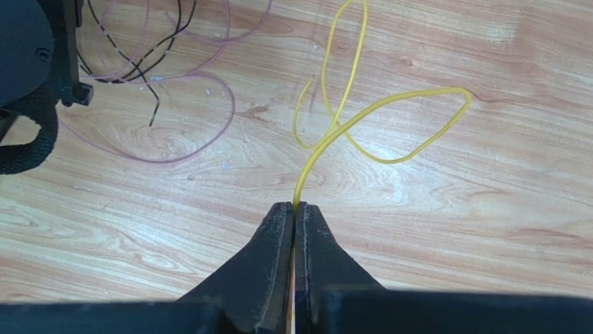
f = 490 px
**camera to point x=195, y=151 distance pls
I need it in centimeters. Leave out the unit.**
35.8

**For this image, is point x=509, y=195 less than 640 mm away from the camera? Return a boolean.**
True

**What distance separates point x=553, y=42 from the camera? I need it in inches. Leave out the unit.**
13.0

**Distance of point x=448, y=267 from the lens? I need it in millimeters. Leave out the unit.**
366

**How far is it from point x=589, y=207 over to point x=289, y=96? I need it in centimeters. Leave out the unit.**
23.0

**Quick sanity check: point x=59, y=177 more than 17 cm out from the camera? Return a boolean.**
True

